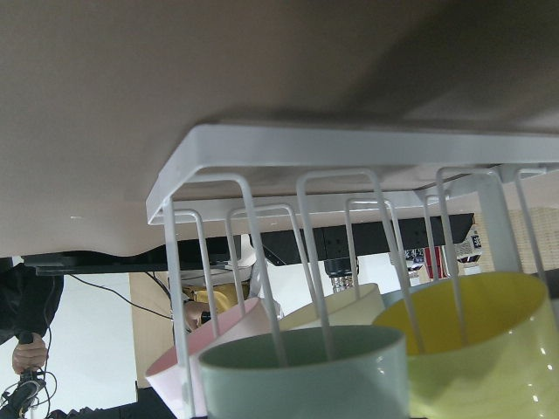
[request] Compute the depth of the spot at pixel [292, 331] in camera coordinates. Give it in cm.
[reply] 18.8
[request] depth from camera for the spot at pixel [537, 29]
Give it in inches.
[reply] 4.0
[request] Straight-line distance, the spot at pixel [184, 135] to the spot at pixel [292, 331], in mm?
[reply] 102
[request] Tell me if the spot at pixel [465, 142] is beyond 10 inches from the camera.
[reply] nope
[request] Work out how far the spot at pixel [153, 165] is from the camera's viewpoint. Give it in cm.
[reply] 17.3
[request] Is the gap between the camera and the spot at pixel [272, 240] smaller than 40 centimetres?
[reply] nope
